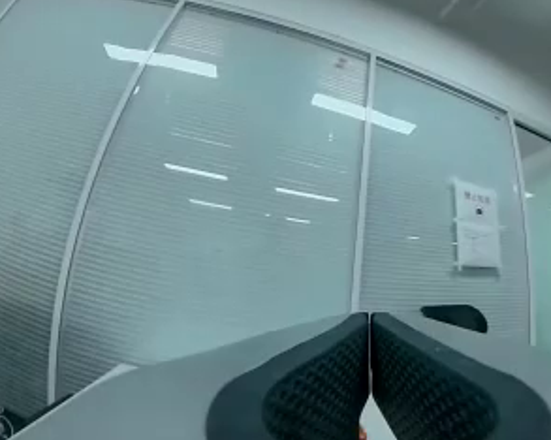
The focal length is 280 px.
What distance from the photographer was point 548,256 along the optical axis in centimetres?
137.6

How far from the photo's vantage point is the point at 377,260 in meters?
1.228

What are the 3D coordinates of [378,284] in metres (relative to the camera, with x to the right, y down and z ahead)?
(0.445, 0.301, 1.207)

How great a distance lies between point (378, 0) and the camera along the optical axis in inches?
62.71

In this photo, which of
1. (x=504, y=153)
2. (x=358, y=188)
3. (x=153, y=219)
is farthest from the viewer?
(x=504, y=153)

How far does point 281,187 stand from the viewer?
1.257 meters

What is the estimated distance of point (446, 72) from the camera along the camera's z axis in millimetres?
1524

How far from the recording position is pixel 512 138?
4.862 ft

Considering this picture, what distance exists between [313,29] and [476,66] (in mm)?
1327

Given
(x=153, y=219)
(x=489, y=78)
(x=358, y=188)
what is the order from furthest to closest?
(x=489, y=78) > (x=358, y=188) > (x=153, y=219)

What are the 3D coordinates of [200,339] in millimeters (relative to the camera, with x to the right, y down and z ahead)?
(-300, 455, 1116)

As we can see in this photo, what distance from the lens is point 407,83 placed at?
57.59 inches

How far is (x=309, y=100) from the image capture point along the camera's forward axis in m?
1.360

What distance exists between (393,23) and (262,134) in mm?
1305

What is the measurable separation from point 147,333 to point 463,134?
1929mm

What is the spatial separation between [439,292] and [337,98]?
1131 millimetres

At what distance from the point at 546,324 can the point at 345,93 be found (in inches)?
77.57

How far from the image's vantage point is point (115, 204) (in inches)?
46.59

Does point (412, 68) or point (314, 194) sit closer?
point (314, 194)

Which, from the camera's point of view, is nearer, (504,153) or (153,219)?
(153,219)

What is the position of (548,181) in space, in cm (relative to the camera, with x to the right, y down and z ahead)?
(205.9, -23.8, 151.0)

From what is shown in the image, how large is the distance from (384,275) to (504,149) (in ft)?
4.249

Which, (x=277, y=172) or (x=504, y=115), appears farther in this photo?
(x=504, y=115)
